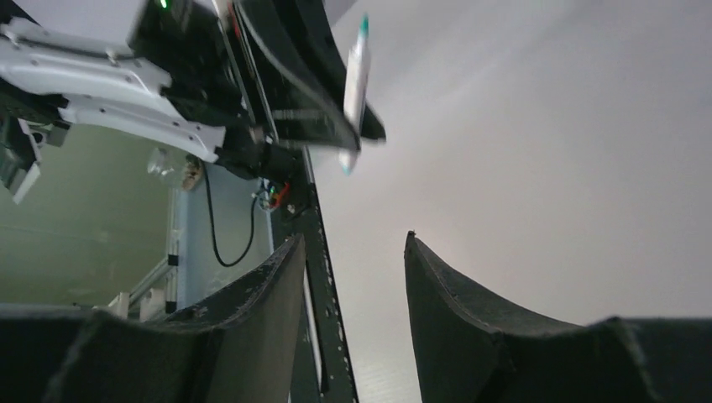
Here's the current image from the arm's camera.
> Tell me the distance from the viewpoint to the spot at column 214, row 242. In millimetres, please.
Somewhere near 796 mm.
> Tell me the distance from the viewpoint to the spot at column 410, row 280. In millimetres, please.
Somewhere near 129 mm.
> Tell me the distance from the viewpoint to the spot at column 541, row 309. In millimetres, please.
Somewhere near 331 mm.
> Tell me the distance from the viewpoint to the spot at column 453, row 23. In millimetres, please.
Somewhere near 495 mm.
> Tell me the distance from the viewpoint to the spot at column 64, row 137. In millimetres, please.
Somewhere near 833 mm.
